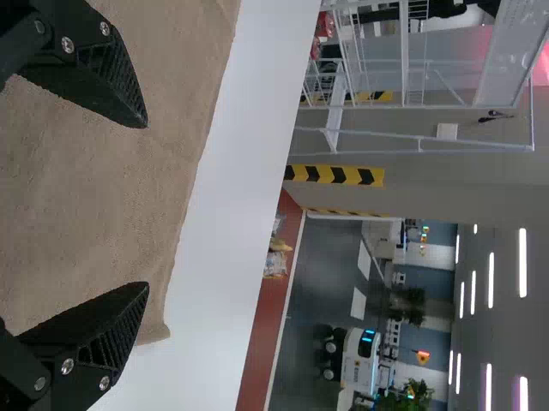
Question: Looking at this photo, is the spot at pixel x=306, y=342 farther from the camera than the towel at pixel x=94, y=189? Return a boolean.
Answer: true

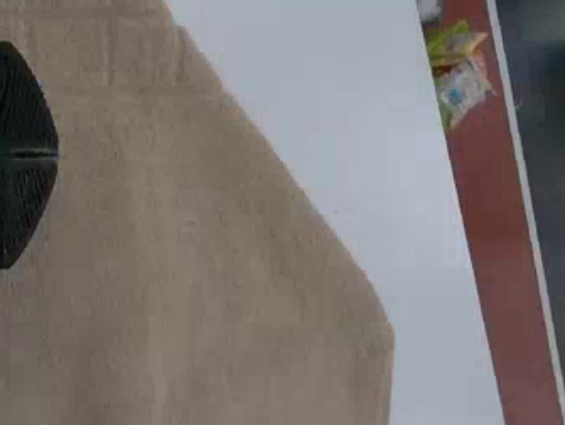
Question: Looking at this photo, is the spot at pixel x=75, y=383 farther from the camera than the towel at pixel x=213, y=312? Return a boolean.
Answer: false

